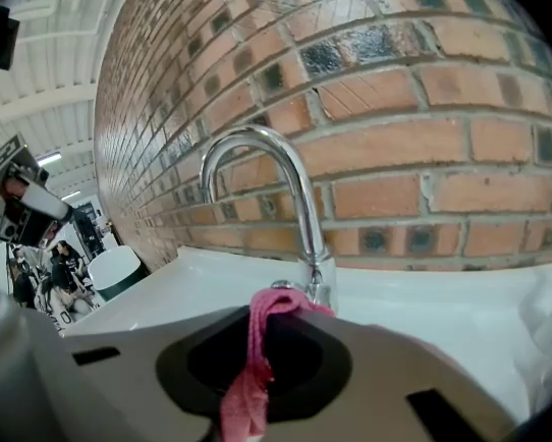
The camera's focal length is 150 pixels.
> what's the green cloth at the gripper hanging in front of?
The cloth is pink, not green, and it hangs in front of the dark center part of the gripper.
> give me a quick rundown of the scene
A shiny metal faucet stands on a white surface against a brick wall, with a pink cloth at the gripper in the foreground. Off to the left is a cluttered room under a white ceiling with a strip light.
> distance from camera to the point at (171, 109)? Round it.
28 centimetres
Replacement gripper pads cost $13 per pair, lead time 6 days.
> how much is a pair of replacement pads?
$13 per pair
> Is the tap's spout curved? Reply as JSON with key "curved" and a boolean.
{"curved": true}
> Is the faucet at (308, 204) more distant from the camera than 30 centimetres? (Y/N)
N
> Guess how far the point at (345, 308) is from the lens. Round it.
21 centimetres
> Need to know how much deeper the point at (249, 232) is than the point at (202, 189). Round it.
12 centimetres
